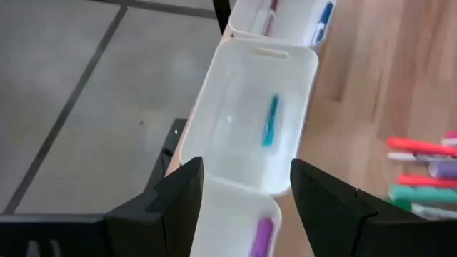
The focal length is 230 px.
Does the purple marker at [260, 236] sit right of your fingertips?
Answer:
yes
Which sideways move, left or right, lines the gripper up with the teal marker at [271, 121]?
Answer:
right
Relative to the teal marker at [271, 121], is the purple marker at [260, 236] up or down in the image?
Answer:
down
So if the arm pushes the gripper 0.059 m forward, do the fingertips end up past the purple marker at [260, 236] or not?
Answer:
no
